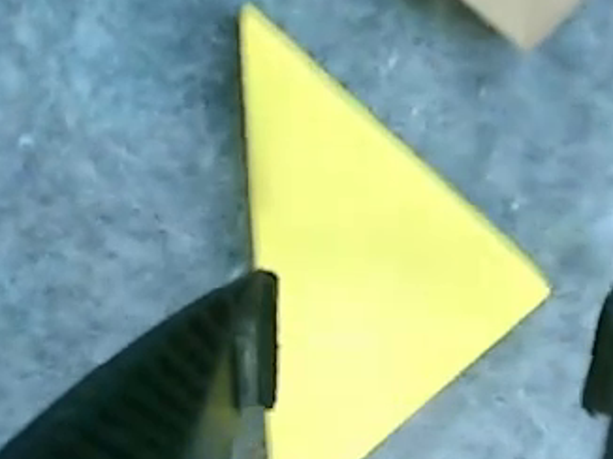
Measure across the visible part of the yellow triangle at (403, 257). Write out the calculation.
Actual span ≈ 4.2 cm
Edges: (263, 267), (517, 249)
Apparent span = sqrt((517 - 263)^2 + (267 - 249)^2) = 255 px
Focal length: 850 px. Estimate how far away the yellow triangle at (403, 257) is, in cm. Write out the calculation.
Depth = focal length * actual span / apparent span = 850 * 4.2 / 255 = 14.0 cm
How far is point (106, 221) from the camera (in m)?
0.142
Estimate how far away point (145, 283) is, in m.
0.145
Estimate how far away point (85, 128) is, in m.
0.136
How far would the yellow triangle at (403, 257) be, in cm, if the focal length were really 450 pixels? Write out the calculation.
Depth = focal length * actual span / apparent span = 450 * 4.2 / 255 = 7.4 cm
